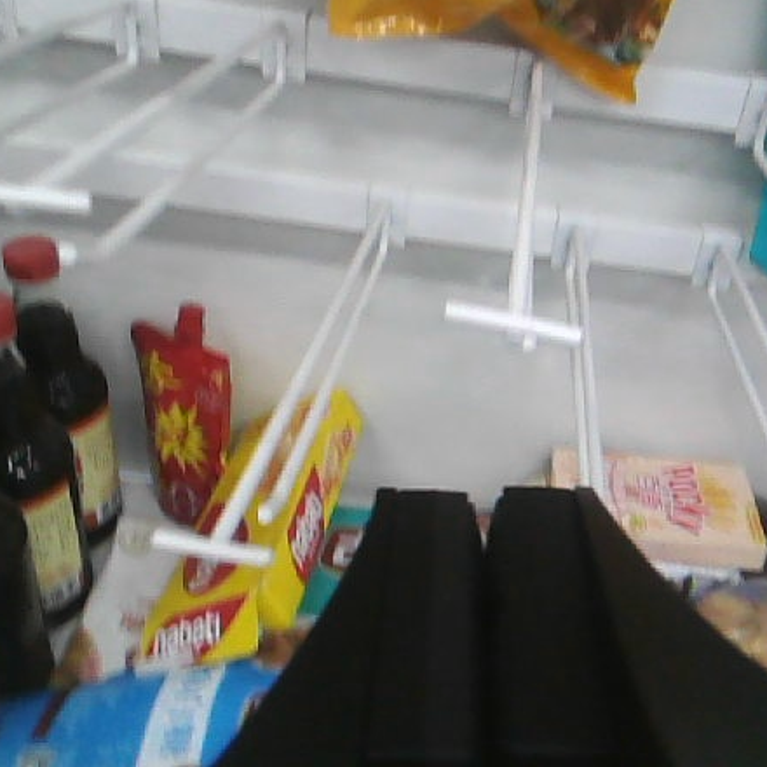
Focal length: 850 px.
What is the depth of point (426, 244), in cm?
59.1
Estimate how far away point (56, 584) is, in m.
0.55
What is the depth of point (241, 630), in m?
0.49
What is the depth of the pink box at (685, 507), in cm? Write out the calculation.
Actual size ≈ 8.2 cm
Endpoints: (680, 564), (690, 460)
Size in the image = sqrt((690 - 680)^2 + (564 - 460)^2) = 104 px
Distance = focal length * actual size / size in the image = 850 * 8.2 / 104 = 67.0 cm
